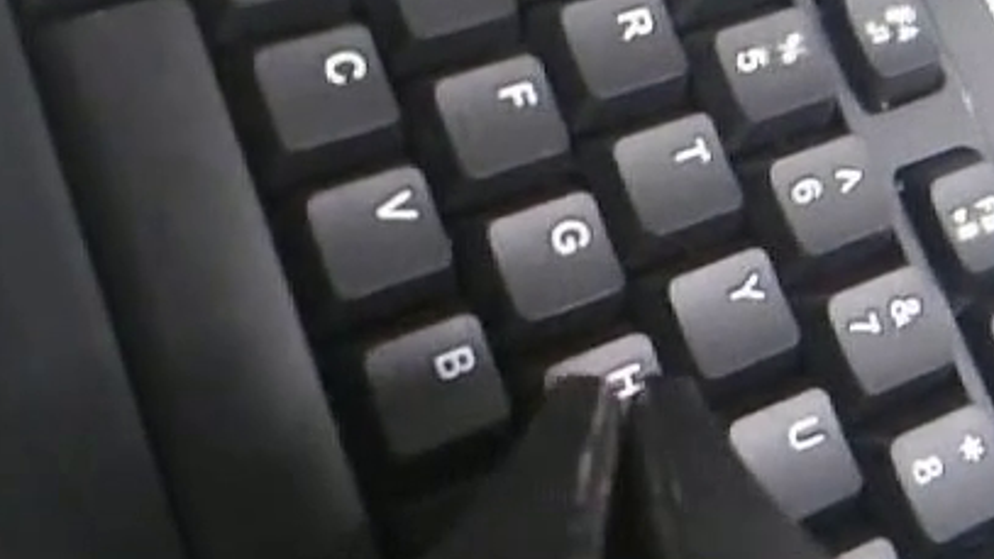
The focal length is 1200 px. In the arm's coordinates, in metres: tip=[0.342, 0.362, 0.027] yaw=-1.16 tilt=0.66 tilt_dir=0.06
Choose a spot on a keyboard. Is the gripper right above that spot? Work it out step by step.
Keyboard: pixel (365, 50)
Going straight down, the gripper lands at: (566, 522)
Gap right in the image ~ -0.027 m
Gap up in the image ~ 0.056 m
Image right, in the arm's axes = (cos(yaw), sin(yaw)) = (cos(-1.16), sin(-1.16)) = (0.399, -0.917)
Image up, in the arm's axes = (-sin(yaw), cos(yaw)) = (0.917, 0.399)
Move = gap right * image right + gap up * image up = -0.027 * (0.399, -0.917) + 0.056 * (0.917, 0.399) = (0.041, 0.047) m
Target = tip + move = (0.342, 0.362) + (0.041, 0.047) = (0.383, 0.409) m
Distance to move = sqrt(0.041**2 + 0.047**2) = 0.062 m
Lined up (within 0.02 m)? 0.062 >= 0.02, so no
